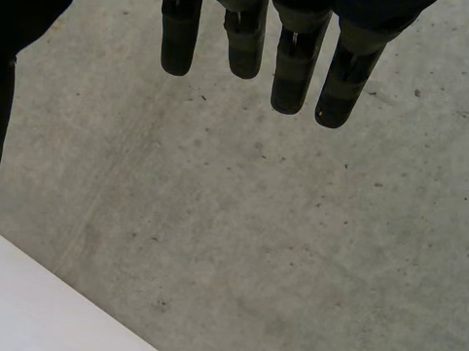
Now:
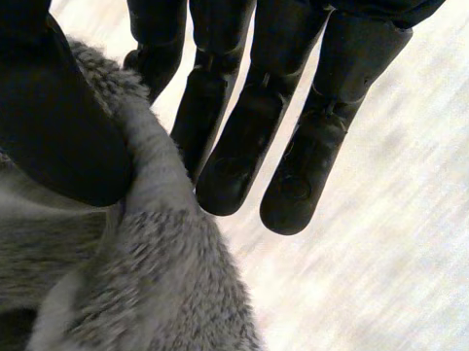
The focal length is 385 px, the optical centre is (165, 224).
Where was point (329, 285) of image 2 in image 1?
[211, 273]
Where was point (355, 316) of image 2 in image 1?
[232, 296]
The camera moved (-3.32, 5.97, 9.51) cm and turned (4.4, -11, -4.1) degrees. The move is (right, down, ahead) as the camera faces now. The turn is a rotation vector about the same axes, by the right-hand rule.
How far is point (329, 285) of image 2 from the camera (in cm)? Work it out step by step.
Same point in image 1: (211, 273)
Lens distortion: small
Corrected for the turn = (211, 273) rotated by (-4.4, 11, 4.1) degrees = (285, 312)
Shift in x = 285 - 329 = -44 px
Pixels from centre = 285 - 165 = 120 px
Depth = (focal length * move right - pixels from centre * move ahead) / shift = (385 * (-3.32) - 120 * 9.51) / (-44) = (-1278.2 - 1141.2) / (-44) = -2419.4 / (-44) = 55.0 cm
